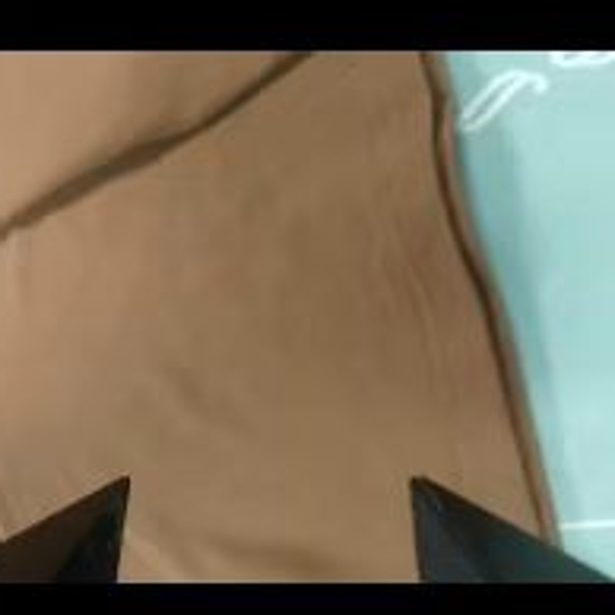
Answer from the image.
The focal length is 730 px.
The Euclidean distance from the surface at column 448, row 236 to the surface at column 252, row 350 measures 0.092 metres.
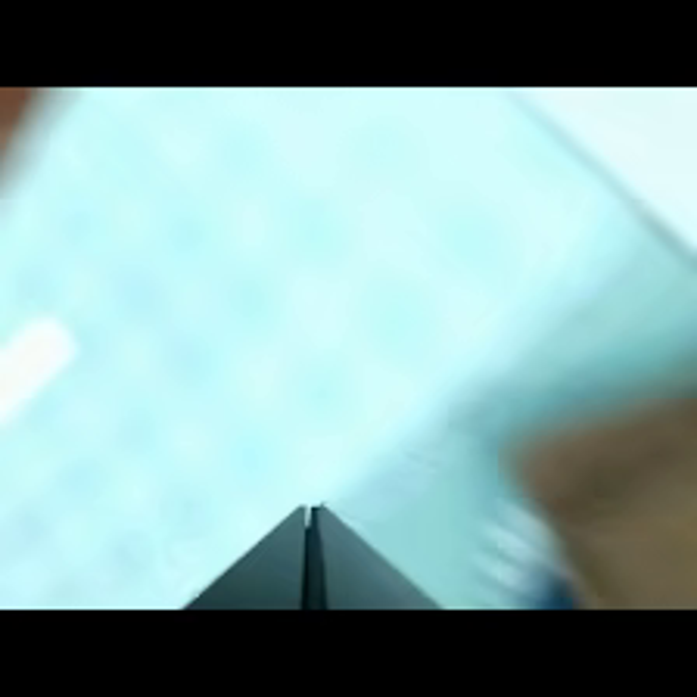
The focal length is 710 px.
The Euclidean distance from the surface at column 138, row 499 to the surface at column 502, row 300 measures 0.331 metres.
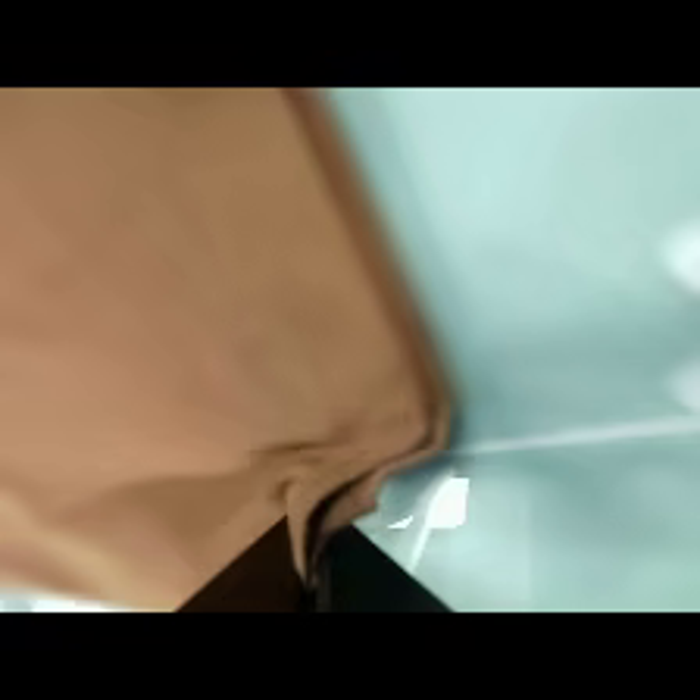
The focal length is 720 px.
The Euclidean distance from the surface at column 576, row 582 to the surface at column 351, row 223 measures 0.097 metres.
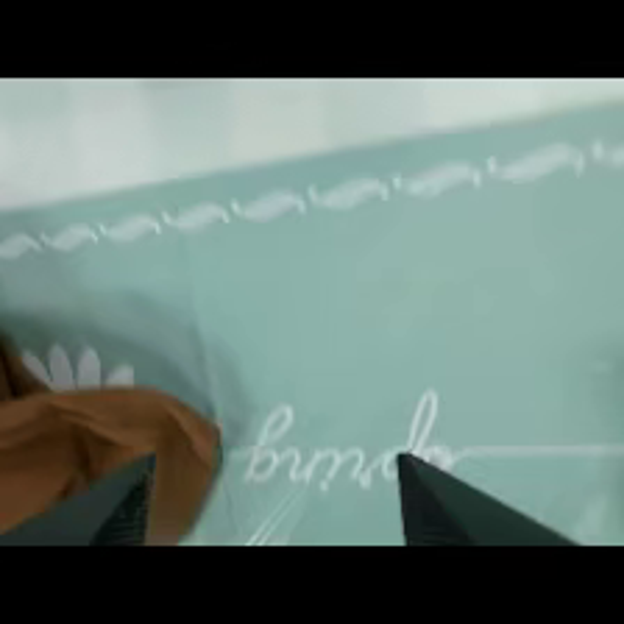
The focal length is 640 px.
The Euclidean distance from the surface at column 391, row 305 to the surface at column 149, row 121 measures 0.140 metres.
